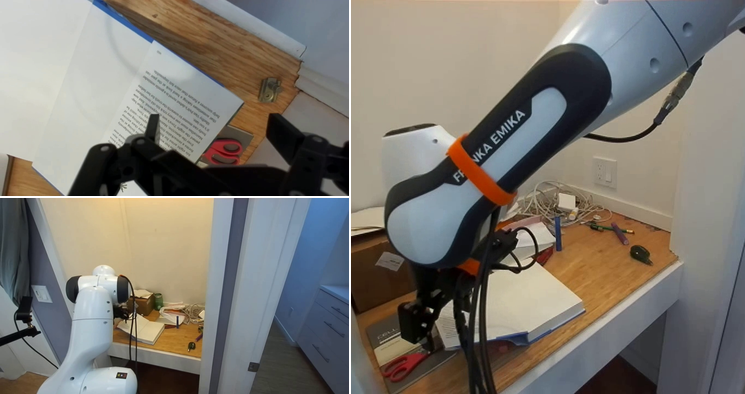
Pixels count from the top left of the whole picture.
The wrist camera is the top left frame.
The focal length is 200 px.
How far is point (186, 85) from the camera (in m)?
0.176
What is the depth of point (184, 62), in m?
0.172
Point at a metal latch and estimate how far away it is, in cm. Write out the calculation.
Pixel: (268, 92)
Endpoints: (268, 102), (273, 77)
Size in pixels = √((273 - 268)² + (102 - 77)²) = 25 px
True size ≈ 3.5 cm
Distance = focal length × true size / size in pixels = 200 × 3.5 / 25 = 28.0 cm
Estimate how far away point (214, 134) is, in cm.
17.8
